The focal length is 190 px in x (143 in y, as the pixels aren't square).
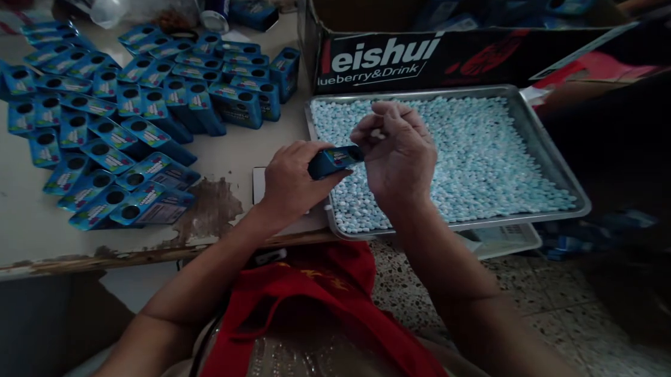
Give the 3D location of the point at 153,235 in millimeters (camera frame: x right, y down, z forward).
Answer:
(-321, 110, 287)

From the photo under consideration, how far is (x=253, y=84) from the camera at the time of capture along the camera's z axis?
31.7cm

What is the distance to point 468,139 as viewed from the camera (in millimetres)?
479

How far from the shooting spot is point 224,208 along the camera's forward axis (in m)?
0.330

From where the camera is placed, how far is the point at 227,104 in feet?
1.024

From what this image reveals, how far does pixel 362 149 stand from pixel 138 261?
42.9cm

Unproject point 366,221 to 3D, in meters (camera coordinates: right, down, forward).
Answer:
(0.053, 0.077, 0.360)

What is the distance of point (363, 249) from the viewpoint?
18.59 inches

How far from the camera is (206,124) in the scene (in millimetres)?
315

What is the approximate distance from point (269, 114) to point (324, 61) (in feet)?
0.499

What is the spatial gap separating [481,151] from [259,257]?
56.6cm

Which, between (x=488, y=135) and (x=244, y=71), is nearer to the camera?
(x=244, y=71)

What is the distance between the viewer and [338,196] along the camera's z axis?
360mm

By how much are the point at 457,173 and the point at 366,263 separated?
1.054ft

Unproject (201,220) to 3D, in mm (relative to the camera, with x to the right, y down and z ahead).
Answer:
(-244, 77, 314)

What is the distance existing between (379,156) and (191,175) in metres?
0.318

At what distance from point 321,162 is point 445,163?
31.2 cm

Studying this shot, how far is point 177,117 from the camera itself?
0.295 metres

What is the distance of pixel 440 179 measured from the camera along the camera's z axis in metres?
0.424
